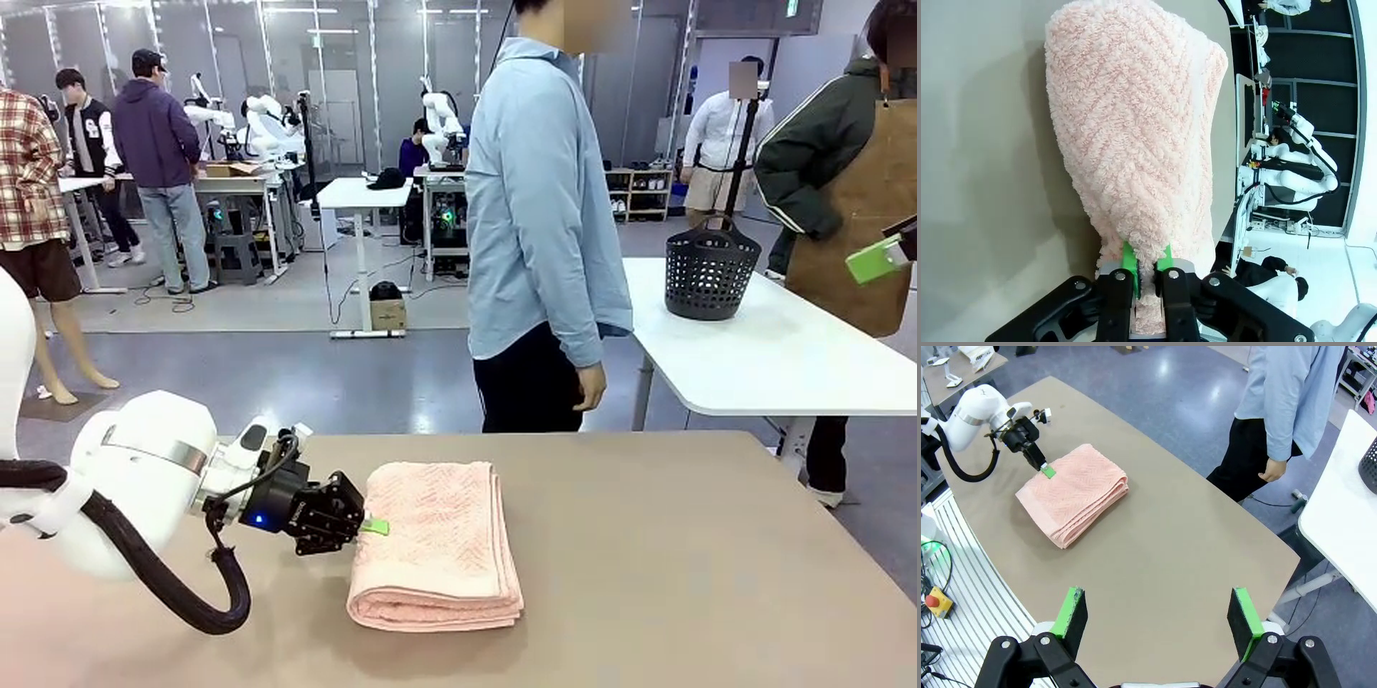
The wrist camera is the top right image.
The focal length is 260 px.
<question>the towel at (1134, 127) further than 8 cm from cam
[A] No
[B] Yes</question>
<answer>[B] Yes</answer>
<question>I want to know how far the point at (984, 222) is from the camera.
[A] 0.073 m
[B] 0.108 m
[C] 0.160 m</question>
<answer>[B] 0.108 m</answer>
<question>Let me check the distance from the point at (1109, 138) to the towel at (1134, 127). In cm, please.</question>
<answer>1.2 cm.</answer>
